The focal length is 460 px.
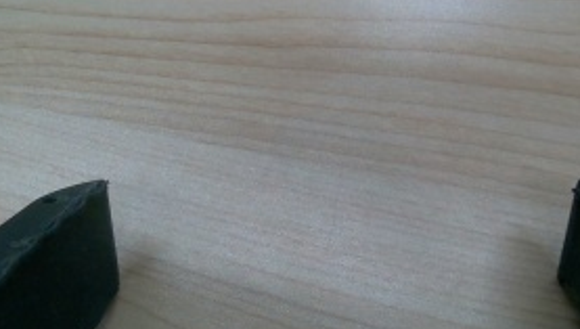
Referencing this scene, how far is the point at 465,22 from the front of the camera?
12.8cm

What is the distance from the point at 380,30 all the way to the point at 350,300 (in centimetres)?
7.5

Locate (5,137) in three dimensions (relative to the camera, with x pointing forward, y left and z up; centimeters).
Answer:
(11.4, 7.1, 0.7)

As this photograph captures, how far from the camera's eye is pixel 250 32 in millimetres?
128

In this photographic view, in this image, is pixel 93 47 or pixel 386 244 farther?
pixel 93 47

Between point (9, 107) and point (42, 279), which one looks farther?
point (9, 107)

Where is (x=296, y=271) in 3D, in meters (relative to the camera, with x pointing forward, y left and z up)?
(0.097, -0.001, -0.023)

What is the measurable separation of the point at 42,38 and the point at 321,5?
0.08 metres

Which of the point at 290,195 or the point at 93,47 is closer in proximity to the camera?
the point at 290,195

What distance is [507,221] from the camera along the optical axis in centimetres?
10.1

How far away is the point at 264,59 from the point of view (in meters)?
0.12

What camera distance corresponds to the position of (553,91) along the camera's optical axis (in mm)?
117

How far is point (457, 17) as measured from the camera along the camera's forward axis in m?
0.13

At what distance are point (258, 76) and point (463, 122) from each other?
5.4cm

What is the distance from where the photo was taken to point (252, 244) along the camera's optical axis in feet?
0.33

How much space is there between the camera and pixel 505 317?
9.2 centimetres

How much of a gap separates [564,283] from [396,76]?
62mm
